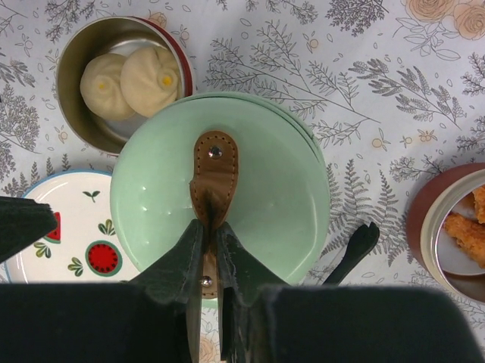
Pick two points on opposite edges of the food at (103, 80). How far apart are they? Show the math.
Actual size: about 5.4 cm
Endpoints: (100, 56), (110, 120)
Size in the image = sqrt((110 - 100)^2 + (120 - 56)^2) = 65 px
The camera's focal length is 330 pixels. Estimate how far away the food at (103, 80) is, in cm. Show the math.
Distance = focal length * actual size / size in the image = 330 * 5.4 / 65 = 27.4 cm
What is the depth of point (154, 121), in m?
0.15
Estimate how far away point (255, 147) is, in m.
0.14
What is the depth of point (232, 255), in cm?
9.8
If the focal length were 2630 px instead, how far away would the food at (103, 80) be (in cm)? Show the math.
Distance = focal length * actual size / size in the image = 2630 * 5.4 / 65 = 218.5 cm
